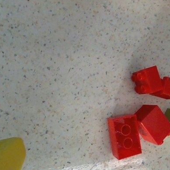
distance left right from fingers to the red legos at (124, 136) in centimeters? right by 2.1 centimetres
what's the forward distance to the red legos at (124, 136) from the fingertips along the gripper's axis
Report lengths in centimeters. about 8.8 centimetres
